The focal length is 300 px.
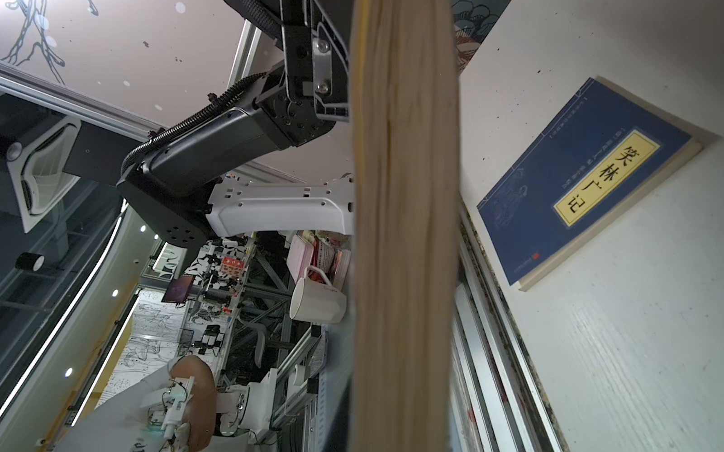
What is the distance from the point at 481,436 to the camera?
12.74 inches

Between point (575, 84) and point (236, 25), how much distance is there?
565 millimetres

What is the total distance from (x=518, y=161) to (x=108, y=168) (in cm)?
91.3

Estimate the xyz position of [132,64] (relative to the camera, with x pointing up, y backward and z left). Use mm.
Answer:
(292, -599, 438)

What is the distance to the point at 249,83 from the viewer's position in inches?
12.72

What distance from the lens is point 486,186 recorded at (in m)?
0.413

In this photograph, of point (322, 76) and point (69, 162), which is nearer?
point (322, 76)

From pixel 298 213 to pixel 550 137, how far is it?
315 mm

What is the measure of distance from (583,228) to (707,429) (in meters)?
0.142

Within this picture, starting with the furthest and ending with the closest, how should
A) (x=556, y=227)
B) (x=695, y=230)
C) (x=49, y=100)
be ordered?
1. (x=49, y=100)
2. (x=556, y=227)
3. (x=695, y=230)

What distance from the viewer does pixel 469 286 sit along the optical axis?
0.393 metres

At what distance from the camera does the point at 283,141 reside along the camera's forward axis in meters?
0.306

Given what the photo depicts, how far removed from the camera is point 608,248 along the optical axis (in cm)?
25.5

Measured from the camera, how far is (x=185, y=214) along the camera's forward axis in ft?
1.239

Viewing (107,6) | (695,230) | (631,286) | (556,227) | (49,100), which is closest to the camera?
(695,230)

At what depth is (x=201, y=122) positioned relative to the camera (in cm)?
32.9

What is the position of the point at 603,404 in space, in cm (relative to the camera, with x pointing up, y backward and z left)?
(-12.8, -23.2, -18.7)

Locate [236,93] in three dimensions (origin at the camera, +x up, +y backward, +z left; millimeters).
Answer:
(133, -325, 131)

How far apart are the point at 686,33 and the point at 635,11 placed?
6.6 centimetres

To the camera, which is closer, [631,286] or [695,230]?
[695,230]

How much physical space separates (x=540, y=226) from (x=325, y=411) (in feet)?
1.863

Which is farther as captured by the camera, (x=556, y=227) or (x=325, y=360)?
(x=325, y=360)

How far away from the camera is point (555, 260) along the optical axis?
28.8 cm
